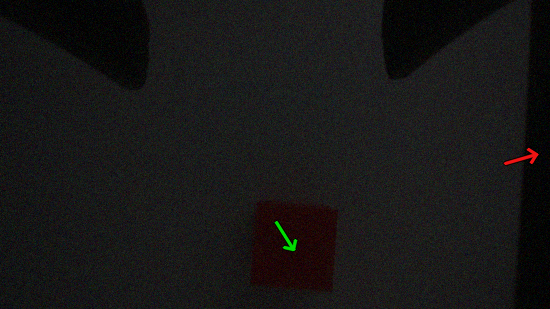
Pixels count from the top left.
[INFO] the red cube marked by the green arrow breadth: 4.8 centimetres
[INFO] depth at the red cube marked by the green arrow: 22.7 centimetres
